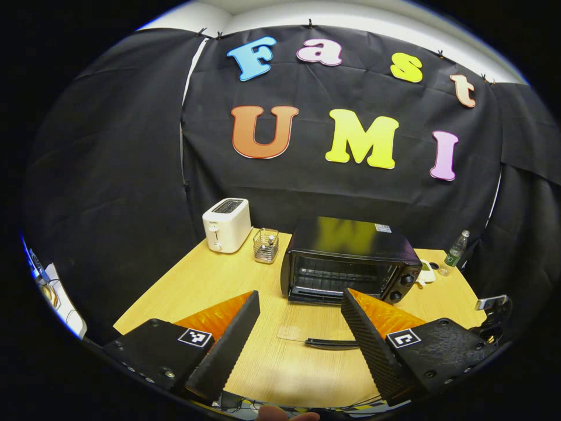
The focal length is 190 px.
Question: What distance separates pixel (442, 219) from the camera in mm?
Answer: 703

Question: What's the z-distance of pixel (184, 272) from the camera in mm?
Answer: 523

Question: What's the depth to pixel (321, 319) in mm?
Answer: 391

